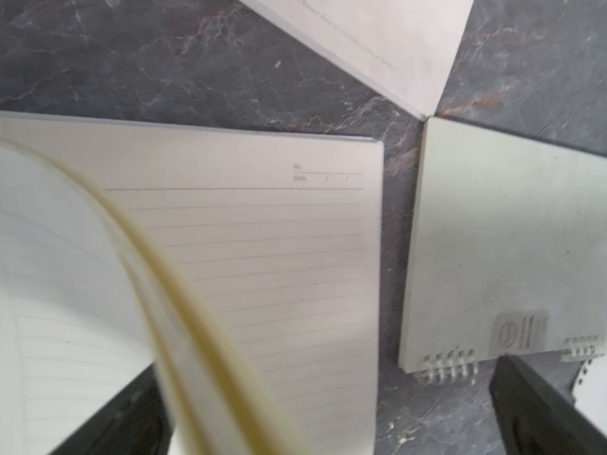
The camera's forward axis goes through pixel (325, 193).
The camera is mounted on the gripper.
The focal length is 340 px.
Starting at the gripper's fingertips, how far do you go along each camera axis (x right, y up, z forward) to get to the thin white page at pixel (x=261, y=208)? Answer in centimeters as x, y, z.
(-3.6, 4.1, 7.9)
